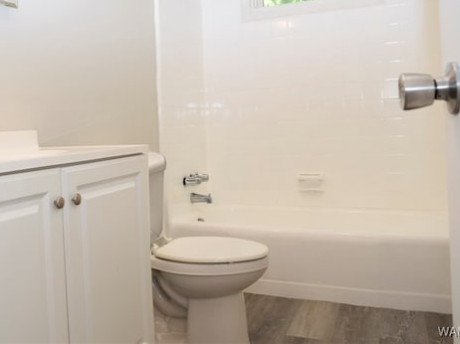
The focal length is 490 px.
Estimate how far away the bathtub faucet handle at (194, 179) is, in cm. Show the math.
Opposite edges: (182, 180), (209, 177)
Real span: about 17.6 cm
Apparent span = sqrt((209 - 182)^2 + (180 - 177)^2) = 27 px
Distance from the camera = focal length * real span / apparent span = 490 * 17.6 / 27 = 319.4 cm
